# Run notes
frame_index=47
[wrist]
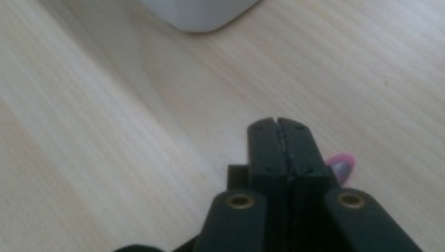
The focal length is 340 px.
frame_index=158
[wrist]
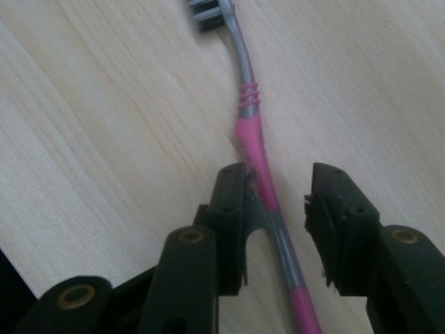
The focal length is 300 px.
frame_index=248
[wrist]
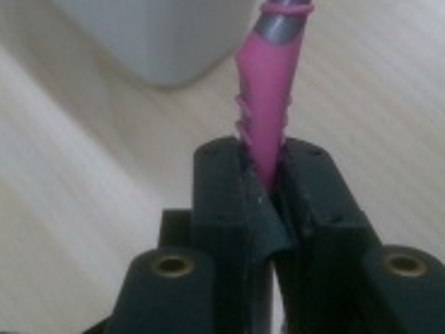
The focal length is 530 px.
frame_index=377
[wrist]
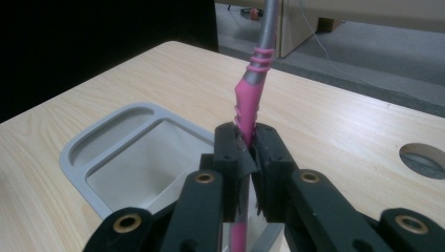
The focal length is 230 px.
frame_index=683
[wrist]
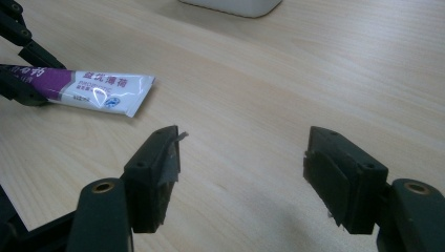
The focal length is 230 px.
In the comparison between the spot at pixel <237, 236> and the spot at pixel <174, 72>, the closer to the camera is the spot at pixel <237, 236>.
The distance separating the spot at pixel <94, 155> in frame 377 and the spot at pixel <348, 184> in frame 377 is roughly twenty-four centimetres.
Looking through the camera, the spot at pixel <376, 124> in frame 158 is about thirteen centimetres away.
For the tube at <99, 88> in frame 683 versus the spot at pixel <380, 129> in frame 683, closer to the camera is the spot at pixel <380, 129> in frame 683.
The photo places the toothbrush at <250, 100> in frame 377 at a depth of nine centimetres.
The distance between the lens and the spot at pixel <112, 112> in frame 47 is fifteen centimetres.
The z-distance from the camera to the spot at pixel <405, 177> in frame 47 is fourteen centimetres.
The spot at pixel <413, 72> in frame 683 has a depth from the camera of eighteen centimetres.
